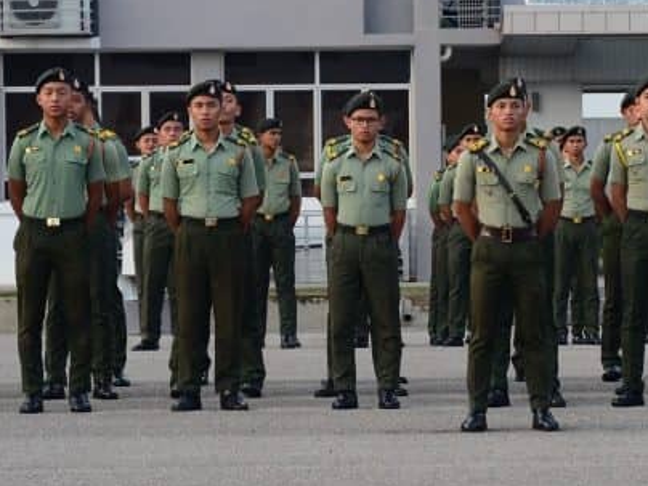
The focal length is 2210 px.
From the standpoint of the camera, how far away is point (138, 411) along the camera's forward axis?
16024mm

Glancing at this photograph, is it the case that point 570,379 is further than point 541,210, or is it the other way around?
point 570,379

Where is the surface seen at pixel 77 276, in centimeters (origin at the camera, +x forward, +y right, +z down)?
(1611, -178, 24)

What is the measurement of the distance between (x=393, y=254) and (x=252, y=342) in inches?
54.7

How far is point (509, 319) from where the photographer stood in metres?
14.5

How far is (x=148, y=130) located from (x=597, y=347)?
5327 millimetres

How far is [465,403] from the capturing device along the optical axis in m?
16.2

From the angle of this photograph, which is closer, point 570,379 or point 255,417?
point 255,417

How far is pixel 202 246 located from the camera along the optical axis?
1615 centimetres

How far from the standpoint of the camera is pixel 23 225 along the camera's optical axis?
16.3 m

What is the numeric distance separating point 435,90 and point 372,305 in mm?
21171

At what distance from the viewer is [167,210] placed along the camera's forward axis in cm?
1621

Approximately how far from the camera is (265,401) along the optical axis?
1664 cm

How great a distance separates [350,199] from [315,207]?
65.1ft

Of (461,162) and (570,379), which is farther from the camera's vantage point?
(570,379)

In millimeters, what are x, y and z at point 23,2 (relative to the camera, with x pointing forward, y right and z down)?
(36688, -4949, -3967)

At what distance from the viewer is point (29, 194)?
16255mm

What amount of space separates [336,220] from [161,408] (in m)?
1.95

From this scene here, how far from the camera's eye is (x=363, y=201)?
16.7 metres

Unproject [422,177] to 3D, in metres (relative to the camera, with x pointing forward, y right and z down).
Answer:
(37.65, 1.68, -1.12)

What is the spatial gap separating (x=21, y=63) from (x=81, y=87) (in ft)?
66.4
